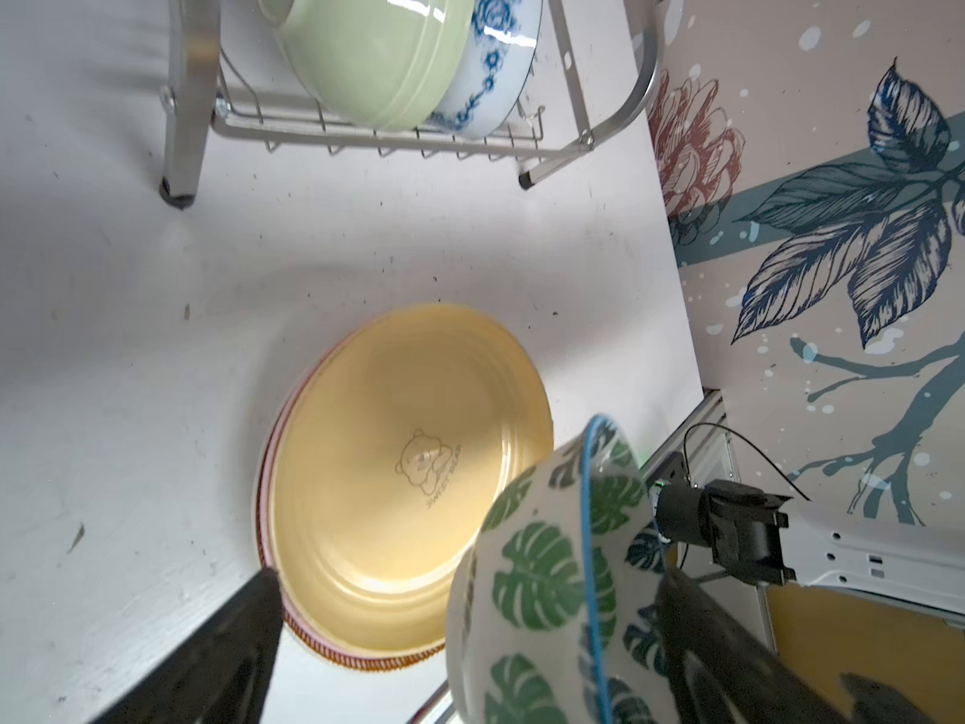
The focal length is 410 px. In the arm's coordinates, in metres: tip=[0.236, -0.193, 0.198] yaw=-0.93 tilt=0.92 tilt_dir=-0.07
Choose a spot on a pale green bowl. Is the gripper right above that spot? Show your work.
Pale green bowl: pixel (374, 53)
Going straight down, the gripper lands at: (274, 507)
Offset right in the image ≈ 0.002 m
Offset up in the image ≈ 0.181 m
Image right, in the arm's axes = (cos(yaw), sin(yaw)) = (cos(-0.93), sin(-0.93)) = (0.598, -0.802)
Image up, in the arm's axes = (-sin(yaw), cos(yaw)) = (0.802, 0.598)
Move = offset right * image right + offset up * image up = 0.002 * (0.598, -0.802) + 0.181 * (0.802, 0.598) = (0.146, 0.107) m
Target = tip + move = (0.236, -0.193) + (0.146, 0.107) = (0.382, -0.086) m
Distance to move = sqrt(0.146^2 + 0.107^2) = 0.181 m
Lined up (within 0.02 m)? 0.181 >= 0.02, so no
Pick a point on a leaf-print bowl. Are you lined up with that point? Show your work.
Leaf-print bowl: pixel (551, 627)
Going straight down, the gripper lands at: (274, 507)
Offset right in the image ≈ 0.005 m
Offset up in the image ≈ -0.003 m
Image right, in the arm's axes = (cos(yaw), sin(yaw)) = (cos(-0.93), sin(-0.93)) = (0.598, -0.802)
Image up, in the arm's axes = (-sin(yaw), cos(yaw)) = (0.802, 0.598)
Move = offset right * image right + offset up * image up = 0.005 * (0.598, -0.802) + (-0.003) * (0.802, 0.598) = (0.001, -0.006) m
Target = tip + move = (0.236, -0.193) + (0.001, -0.006) = (0.237, -0.199) m
Distance to move = sqrt(0.001^2 + (-0.006)^2) = 0.006 m
Lined up (within 0.02 m)? 0.006 < 0.02, so yes
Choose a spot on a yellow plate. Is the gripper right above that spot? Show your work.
Yellow plate: pixel (418, 420)
Going straight down, the gripper lands at: (274, 507)
Offset right in the image ≈ 0.090 m
Offset up in the image ≈ 0.041 m
Image right, in the arm's axes = (cos(yaw), sin(yaw)) = (cos(-0.93), sin(-0.93)) = (0.598, -0.802)
Image up, in the arm's axes = (-sin(yaw), cos(yaw)) = (0.802, 0.598)
Move = offset right * image right + offset up * image up = 0.090 * (0.598, -0.802) + 0.041 * (0.802, 0.598) = (0.087, -0.048) m
Target = tip + move = (0.236, -0.193) + (0.087, -0.048) = (0.323, -0.241) m
Distance to move = sqrt(0.087^2 + (-0.048)^2) = 0.099 m
Lined up (within 0.02 m)? 0.099 >= 0.02, so no
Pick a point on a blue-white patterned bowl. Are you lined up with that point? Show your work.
Blue-white patterned bowl: pixel (475, 107)
Going straight down, the gripper lands at: (274, 507)
Offset right in the image ≈ 0.072 m
Offset up in the image ≈ 0.204 m
Image right, in the arm's axes = (cos(yaw), sin(yaw)) = (cos(-0.93), sin(-0.93)) = (0.598, -0.802)
Image up, in the arm's axes = (-sin(yaw), cos(yaw)) = (0.802, 0.598)
Move = offset right * image right + offset up * image up = 0.072 * (0.598, -0.802) + 0.204 * (0.802, 0.598) = (0.207, 0.064) m
Target = tip + move = (0.236, -0.193) + (0.207, 0.064) = (0.443, -0.129) m
Distance to move = sqrt(0.207^2 + 0.064^2) = 0.217 m
Lined up (within 0.02 m)? 0.217 >= 0.02, so no
